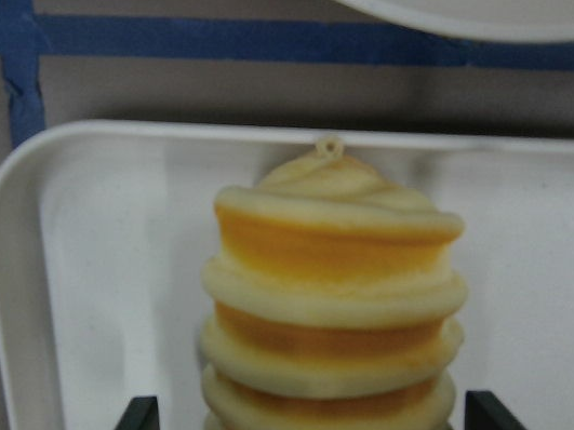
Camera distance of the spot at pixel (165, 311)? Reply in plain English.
Roughly 15.1 cm from the viewpoint.
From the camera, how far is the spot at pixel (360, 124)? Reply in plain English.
About 13.6 cm from the camera.
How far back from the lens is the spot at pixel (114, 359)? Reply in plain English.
That's 15.6 cm.
